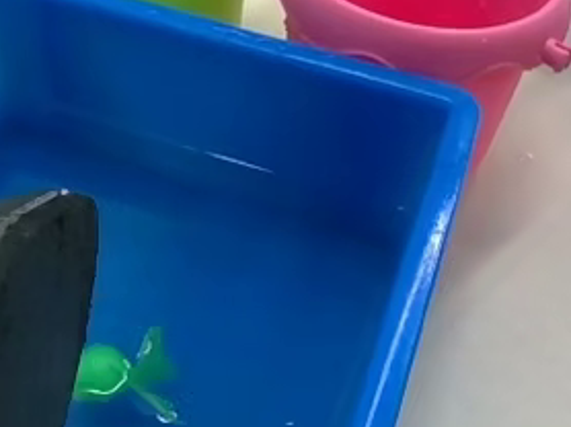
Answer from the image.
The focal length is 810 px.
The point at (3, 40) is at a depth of 30.7 cm.
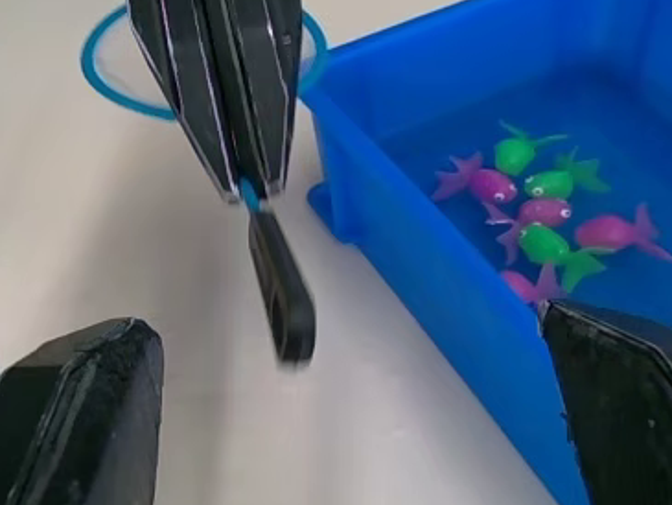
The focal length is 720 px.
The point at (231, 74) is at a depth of 13.5 cm.
